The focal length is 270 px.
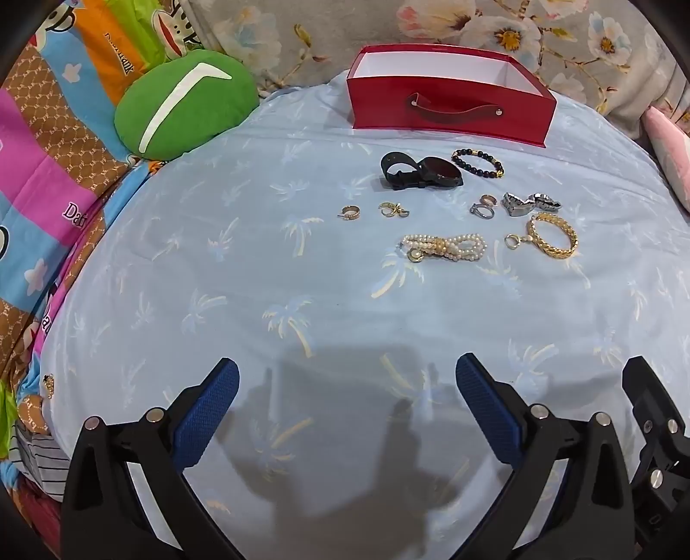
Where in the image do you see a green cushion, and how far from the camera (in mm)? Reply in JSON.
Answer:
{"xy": [186, 104], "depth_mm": 409}

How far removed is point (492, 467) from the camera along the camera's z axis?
0.110 meters

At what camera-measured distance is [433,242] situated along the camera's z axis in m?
0.201

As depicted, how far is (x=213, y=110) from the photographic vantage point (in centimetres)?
45.6

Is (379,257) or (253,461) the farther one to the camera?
(379,257)

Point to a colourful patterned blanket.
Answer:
(48, 172)

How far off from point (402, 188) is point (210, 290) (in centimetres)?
21.3

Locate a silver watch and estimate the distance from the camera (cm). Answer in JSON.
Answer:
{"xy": [531, 203], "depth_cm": 21.9}

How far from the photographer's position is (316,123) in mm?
404

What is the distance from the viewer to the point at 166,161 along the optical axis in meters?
0.455

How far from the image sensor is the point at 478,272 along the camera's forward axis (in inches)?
7.51

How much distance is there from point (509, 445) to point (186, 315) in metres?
0.243

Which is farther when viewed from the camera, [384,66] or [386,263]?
[384,66]

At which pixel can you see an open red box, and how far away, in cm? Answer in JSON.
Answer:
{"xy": [449, 110], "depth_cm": 30.8}

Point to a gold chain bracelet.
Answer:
[552,235]

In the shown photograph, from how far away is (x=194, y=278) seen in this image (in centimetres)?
23.0

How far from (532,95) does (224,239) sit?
1.476 ft

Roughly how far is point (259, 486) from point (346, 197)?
0.864ft

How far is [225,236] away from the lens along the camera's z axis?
25.8cm

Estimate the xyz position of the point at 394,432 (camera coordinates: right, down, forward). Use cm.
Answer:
(2.9, 9.0, 13.6)

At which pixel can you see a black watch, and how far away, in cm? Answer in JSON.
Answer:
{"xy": [421, 172], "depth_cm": 25.0}

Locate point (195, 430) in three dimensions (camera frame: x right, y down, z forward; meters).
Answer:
(-0.050, 0.050, 0.068)

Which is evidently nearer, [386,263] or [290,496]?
[290,496]
